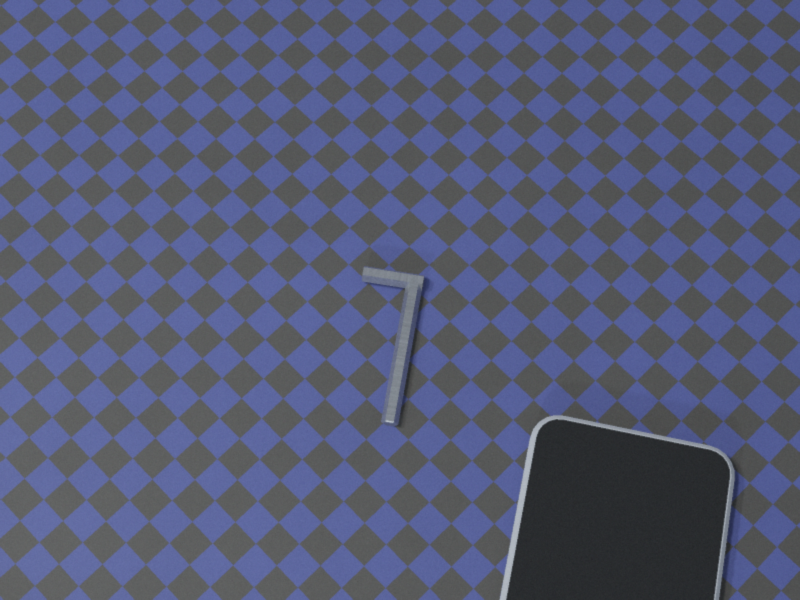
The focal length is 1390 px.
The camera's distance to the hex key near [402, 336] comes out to 531 mm.
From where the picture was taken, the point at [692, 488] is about 507 mm away.
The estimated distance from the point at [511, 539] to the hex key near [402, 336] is 88 mm.
